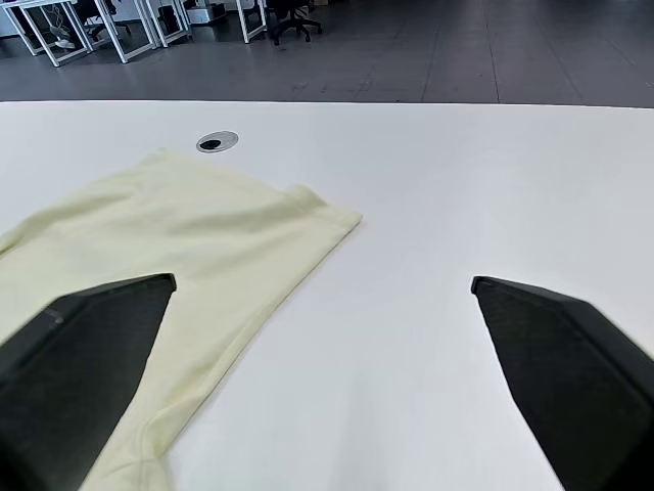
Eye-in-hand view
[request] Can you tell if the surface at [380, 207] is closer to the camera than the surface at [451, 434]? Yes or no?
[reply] No.
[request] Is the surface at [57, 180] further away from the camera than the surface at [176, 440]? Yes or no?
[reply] Yes.
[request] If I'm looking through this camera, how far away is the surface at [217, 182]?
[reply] ~36.6 cm.
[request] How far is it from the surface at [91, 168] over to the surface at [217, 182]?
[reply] ~20.1 cm.
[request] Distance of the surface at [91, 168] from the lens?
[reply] ~42.2 cm.
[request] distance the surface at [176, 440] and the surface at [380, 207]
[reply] ~24.6 cm.
